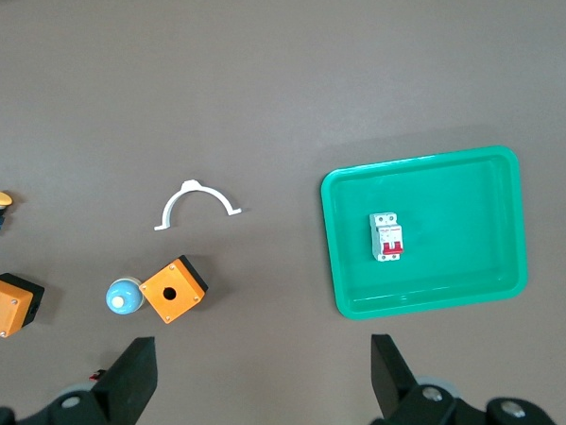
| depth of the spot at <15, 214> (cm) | 65 |
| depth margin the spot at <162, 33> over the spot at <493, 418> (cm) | 51 |
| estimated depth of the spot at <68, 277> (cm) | 66 |
